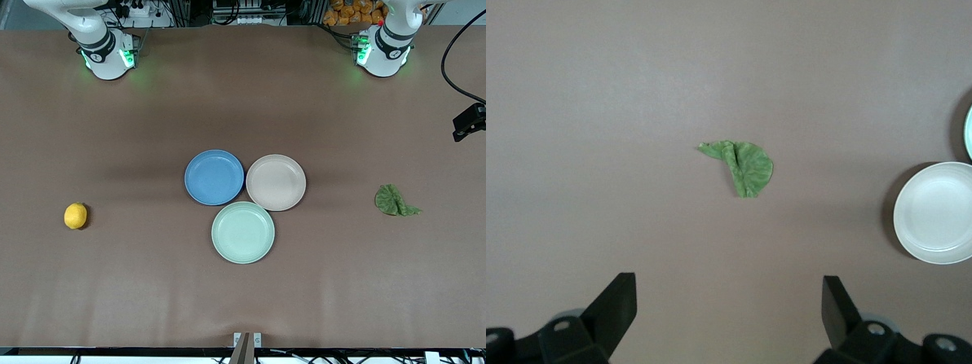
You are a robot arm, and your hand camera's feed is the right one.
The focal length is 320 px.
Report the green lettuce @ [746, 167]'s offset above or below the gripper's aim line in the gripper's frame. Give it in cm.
up: 3.1 cm
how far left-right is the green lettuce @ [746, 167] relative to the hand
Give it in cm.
right: 0.2 cm
